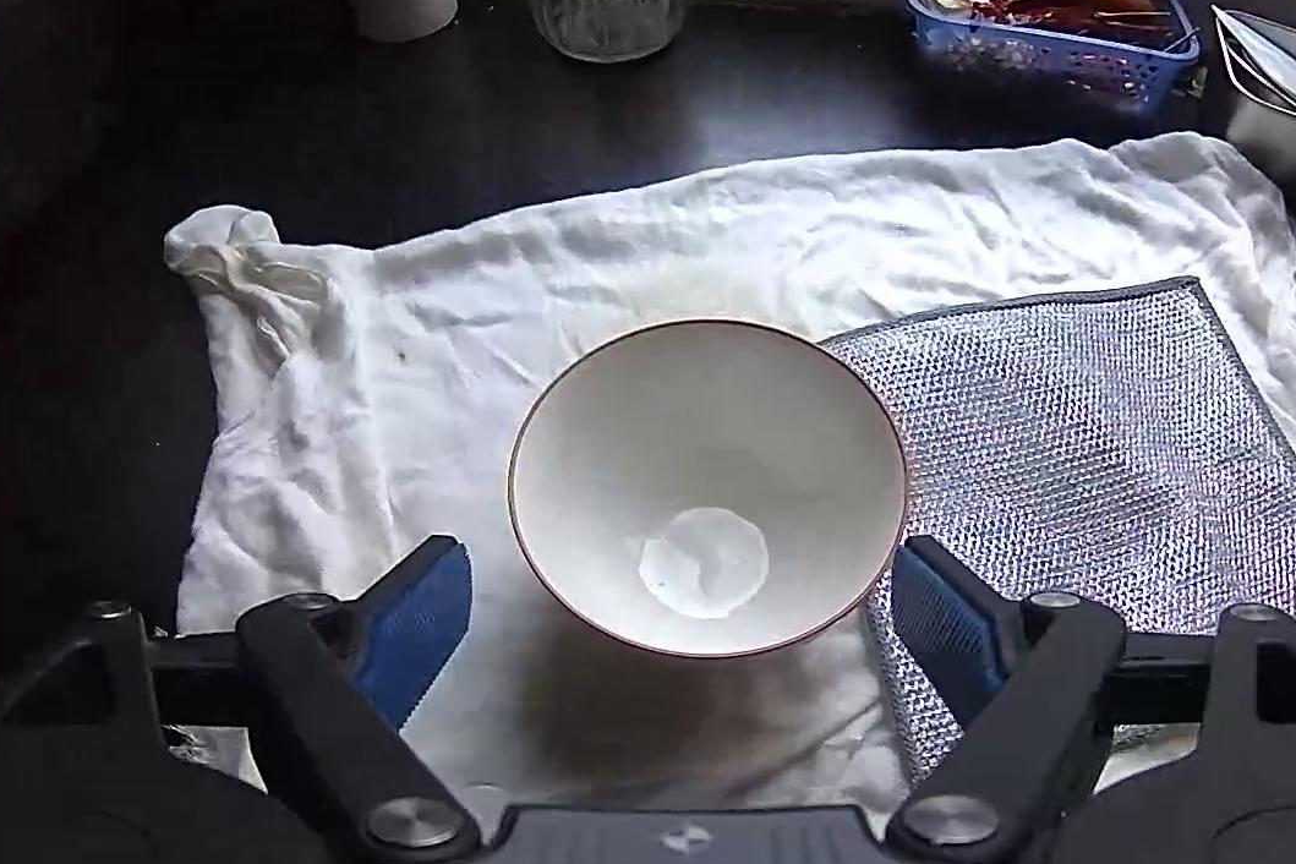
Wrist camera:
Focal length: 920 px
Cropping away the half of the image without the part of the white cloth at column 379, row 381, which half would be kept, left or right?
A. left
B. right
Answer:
A
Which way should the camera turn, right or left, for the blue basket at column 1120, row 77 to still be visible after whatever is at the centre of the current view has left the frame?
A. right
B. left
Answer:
A
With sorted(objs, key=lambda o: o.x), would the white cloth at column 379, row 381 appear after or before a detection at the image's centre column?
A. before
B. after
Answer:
A
